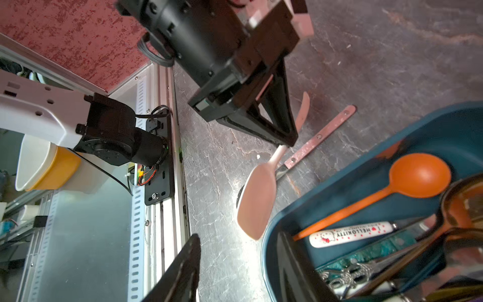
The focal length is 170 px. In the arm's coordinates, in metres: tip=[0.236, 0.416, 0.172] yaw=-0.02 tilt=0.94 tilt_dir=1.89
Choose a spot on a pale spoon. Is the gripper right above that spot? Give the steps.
Pale spoon: at (257, 199)
Spot straight below the gripper: (287, 234)
Error right in the image ≈ -0.005 m
Error up in the image ≈ 0.029 m
Image right, in the arm's axes = (cos(yaw), sin(yaw)) = (cos(-0.02), sin(-0.02)) = (1.000, -0.020)
Image up, in the arm's axes = (-sin(yaw), cos(yaw)) = (0.020, 1.000)
Move = error right × image right + error up × image up = -0.005 × (1.000, -0.020) + 0.029 × (0.020, 1.000) = (-0.004, 0.029) m
Goal = tip + move = (0.236, 0.416) + (-0.004, 0.029) = (0.232, 0.445) m
Length of the move = √((-0.004)² + 0.029²) = 0.029 m
Lined up (within 0.02 m)? 0.029 ≥ 0.02, so no
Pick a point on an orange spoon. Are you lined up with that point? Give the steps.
Orange spoon: at (418, 178)
Spot straight below the gripper: (287, 234)
Error right in the image ≈ 0.139 m
Error up in the image ≈ 0.053 m
Image right, in the arm's axes = (cos(yaw), sin(yaw)) = (cos(-0.02), sin(-0.02)) = (1.000, -0.020)
Image up, in the arm's axes = (-sin(yaw), cos(yaw)) = (0.020, 1.000)
Move = error right × image right + error up × image up = 0.139 × (1.000, -0.020) + 0.053 × (0.020, 1.000) = (0.140, 0.050) m
Goal = tip + move = (0.236, 0.416) + (0.140, 0.050) = (0.376, 0.466) m
Length of the move = √(0.140² + 0.050²) = 0.149 m
Lined up (within 0.02 m)? 0.149 ≥ 0.02, so no
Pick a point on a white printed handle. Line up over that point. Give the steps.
White printed handle: at (350, 234)
Spot straight below the gripper: (287, 234)
Error right in the image ≈ 0.070 m
Error up in the image ≈ 0.002 m
Image right, in the arm's axes = (cos(yaw), sin(yaw)) = (cos(-0.02), sin(-0.02)) = (1.000, -0.020)
Image up, in the arm's axes = (-sin(yaw), cos(yaw)) = (0.020, 1.000)
Move = error right × image right + error up × image up = 0.070 × (1.000, -0.020) + 0.002 × (0.020, 1.000) = (0.070, 0.001) m
Goal = tip + move = (0.236, 0.416) + (0.070, 0.001) = (0.306, 0.417) m
Length of the move = √(0.070² + 0.001²) = 0.070 m
Lined up already (within 0.02 m)? 0.070 ≥ 0.02, so no
